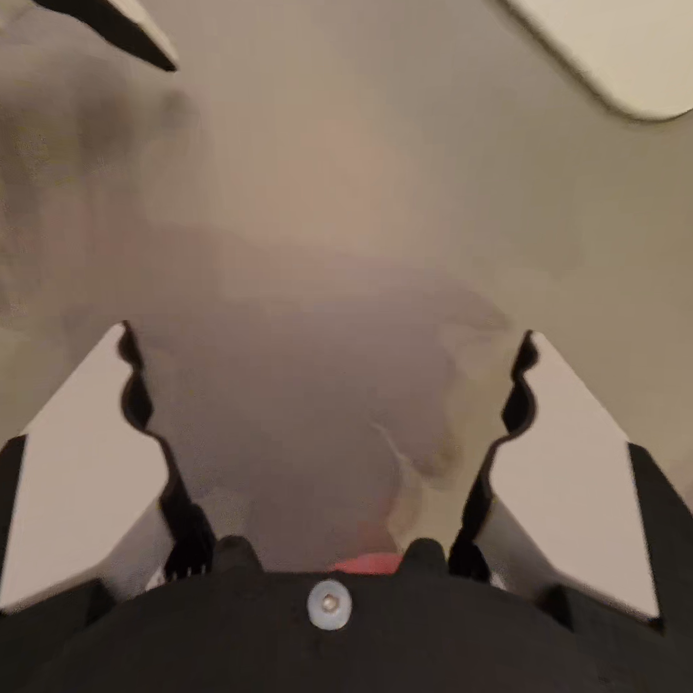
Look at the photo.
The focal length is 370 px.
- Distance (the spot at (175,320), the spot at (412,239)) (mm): 101
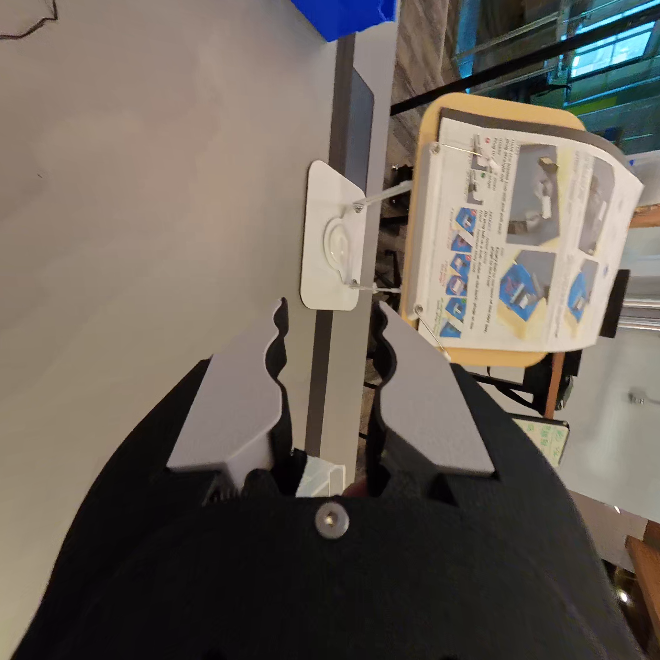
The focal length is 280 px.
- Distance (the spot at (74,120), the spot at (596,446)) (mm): 4994
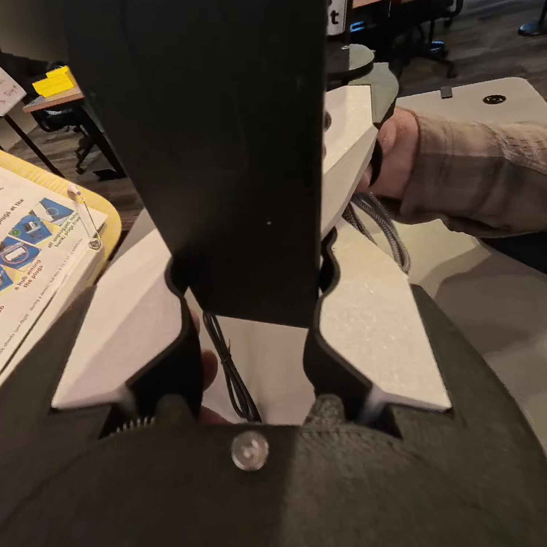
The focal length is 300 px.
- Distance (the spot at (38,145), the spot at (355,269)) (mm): 5078
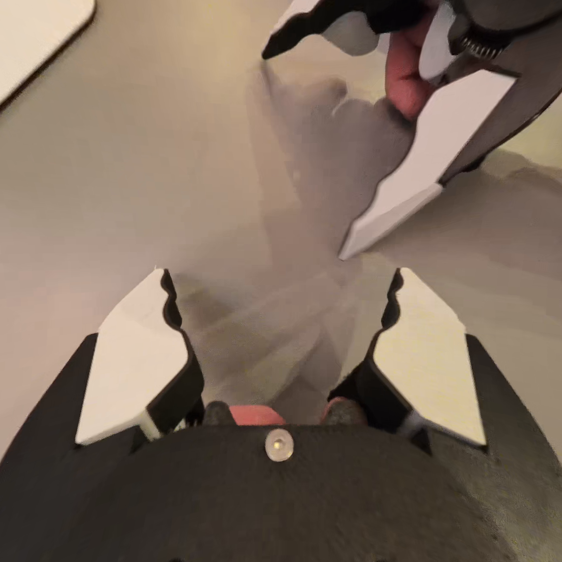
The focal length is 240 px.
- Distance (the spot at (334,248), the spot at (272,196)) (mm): 55
